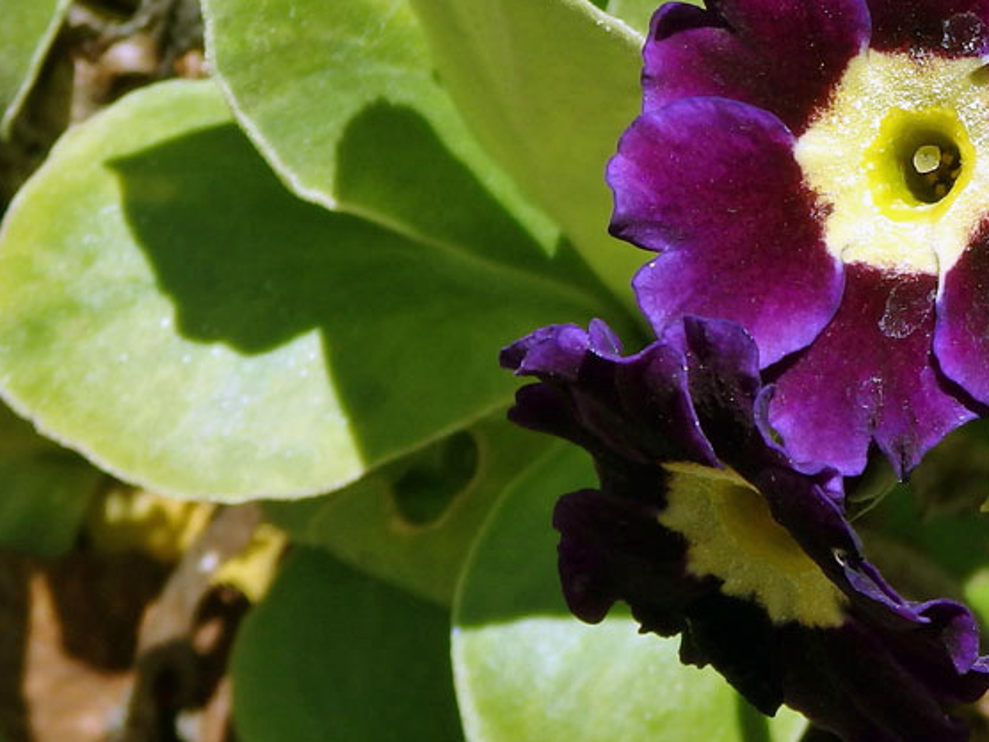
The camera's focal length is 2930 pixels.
Relative to the camera, the green leaf at column 233, row 314 sits at a depth of 144 millimetres.
The picture puts the flower petal at column 723, row 221 at a depth of 117 millimetres.
A string stretched from the green leaf at column 233, row 314 to the flower petal at column 723, row 221 would measure 37 millimetres.
The distance between the camera and pixel column 502, row 572 comes out to 141 millimetres.
The range from the camera to pixel column 634, row 717 is 139 millimetres.
The vector from pixel column 502, row 572 to pixel column 86, row 641 has a length of 50 millimetres.
The camera sees pixel column 175, row 177 at a depth of 145 millimetres.
